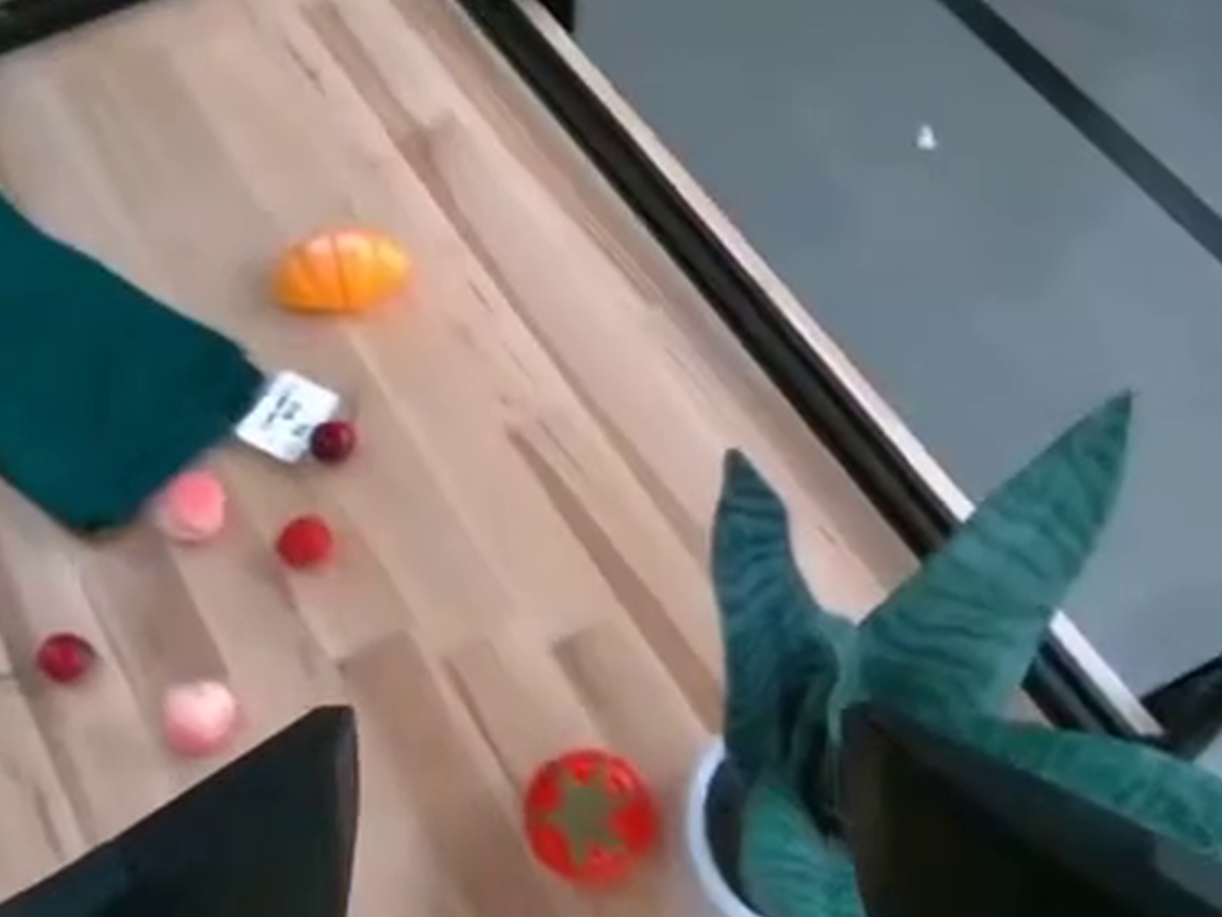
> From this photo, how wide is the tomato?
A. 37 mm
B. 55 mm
B. 55 mm
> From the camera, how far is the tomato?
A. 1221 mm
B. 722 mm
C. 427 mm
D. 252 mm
C. 427 mm
